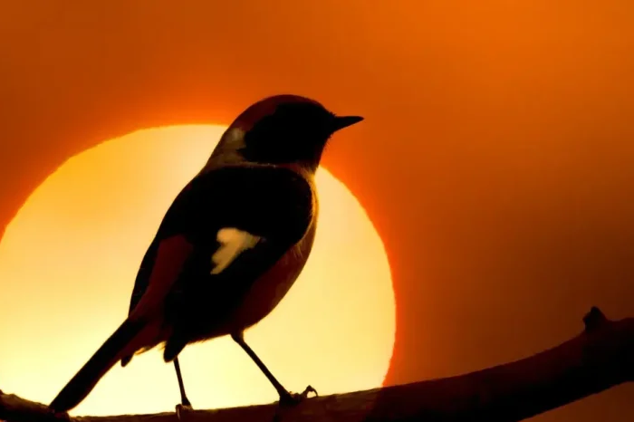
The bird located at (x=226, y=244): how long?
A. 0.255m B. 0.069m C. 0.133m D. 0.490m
C.
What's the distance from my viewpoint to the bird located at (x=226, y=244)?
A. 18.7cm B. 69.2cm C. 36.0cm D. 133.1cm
C.
